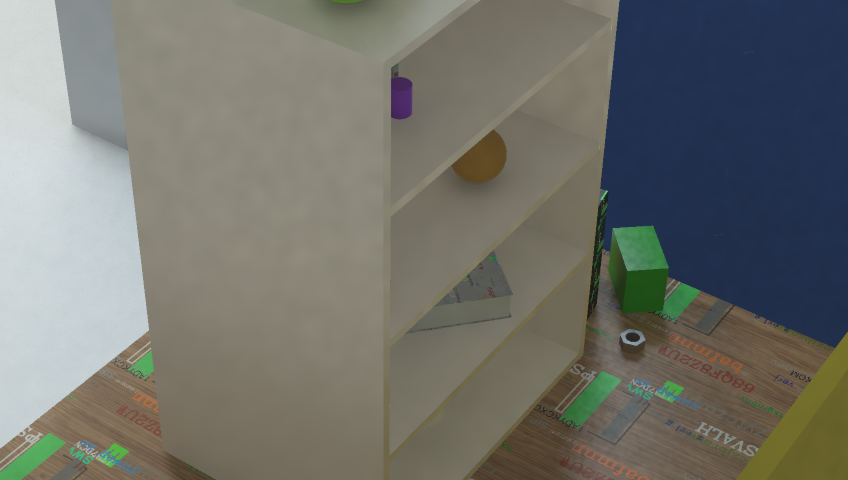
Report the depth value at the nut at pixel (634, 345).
6.2ft
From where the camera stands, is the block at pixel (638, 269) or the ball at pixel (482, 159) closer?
The ball
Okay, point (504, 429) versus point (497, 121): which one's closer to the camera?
Point (497, 121)
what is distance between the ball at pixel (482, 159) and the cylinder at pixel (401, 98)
0.6ft
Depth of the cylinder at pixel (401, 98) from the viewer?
4.8ft
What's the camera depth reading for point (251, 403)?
5.3ft
